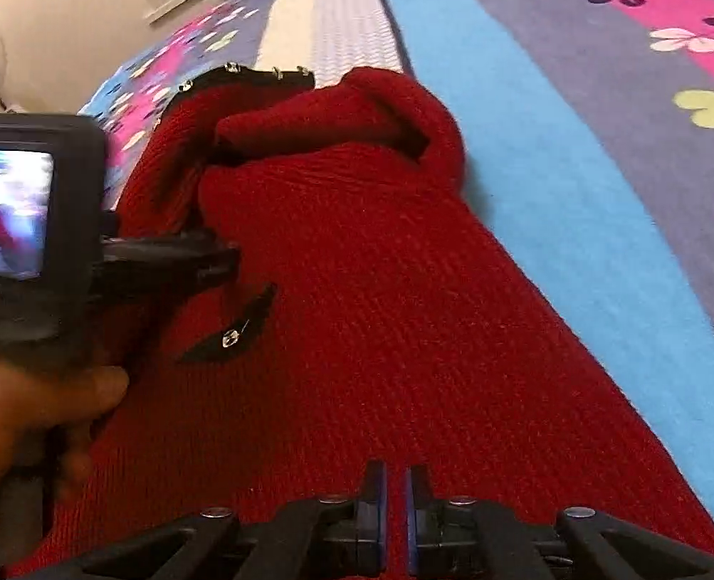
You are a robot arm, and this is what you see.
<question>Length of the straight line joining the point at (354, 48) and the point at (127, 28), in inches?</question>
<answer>60.5 inches</answer>
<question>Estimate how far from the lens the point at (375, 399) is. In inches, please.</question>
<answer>8.9 inches</answer>
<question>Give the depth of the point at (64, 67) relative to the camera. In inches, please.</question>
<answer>66.2 inches</answer>
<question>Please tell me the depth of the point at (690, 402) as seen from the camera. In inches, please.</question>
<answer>7.0 inches</answer>
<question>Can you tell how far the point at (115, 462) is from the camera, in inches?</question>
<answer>11.1 inches</answer>
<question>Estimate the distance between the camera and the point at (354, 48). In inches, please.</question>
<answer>22.9 inches</answer>
